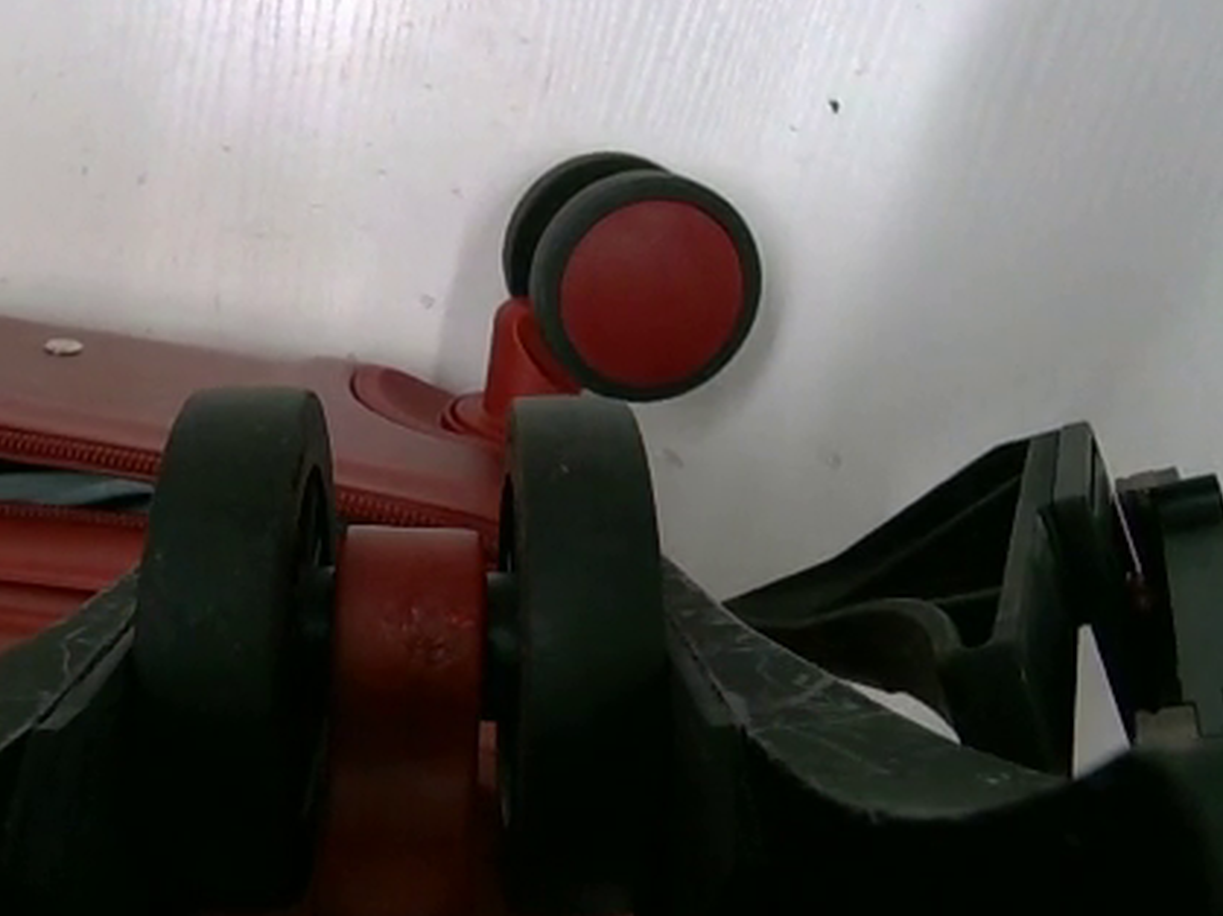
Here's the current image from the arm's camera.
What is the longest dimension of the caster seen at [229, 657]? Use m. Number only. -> 0.052
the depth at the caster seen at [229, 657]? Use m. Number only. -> 0.103
